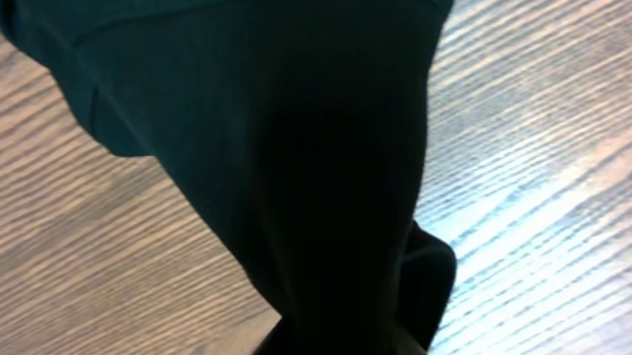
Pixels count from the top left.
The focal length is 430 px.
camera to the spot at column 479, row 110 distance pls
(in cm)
17.5 cm.
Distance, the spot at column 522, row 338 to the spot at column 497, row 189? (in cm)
8.2 cm.
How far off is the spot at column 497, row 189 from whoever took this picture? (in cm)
18.4 cm.
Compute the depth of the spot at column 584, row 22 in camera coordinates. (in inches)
6.3 in.
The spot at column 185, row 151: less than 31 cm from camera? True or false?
True.
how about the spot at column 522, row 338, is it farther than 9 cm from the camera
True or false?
True.
